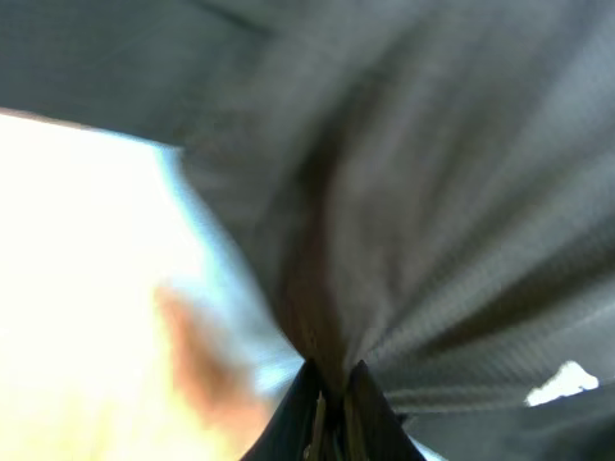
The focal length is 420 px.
Find the distance between the spot at (196,387) and the camera. [millimetres]
around 126 millimeters
Find the depth of the spot at (552,49). [millimetres]
around 119 millimeters
Need depth of the spot at (132,231) from the camera. [millimetres]
around 119 millimeters
Length of the straight line joining the spot at (552,49) and the spot at (320,266), in millimetres?
around 96 millimeters
From the camera, how far is the spot at (383,290), in millimetres?
around 128 millimeters
depth from camera for the spot at (272,158)
[millimetres]
around 124 millimeters
What's the range from the camera to the spot at (333,227), in millimetres?
around 126 millimeters
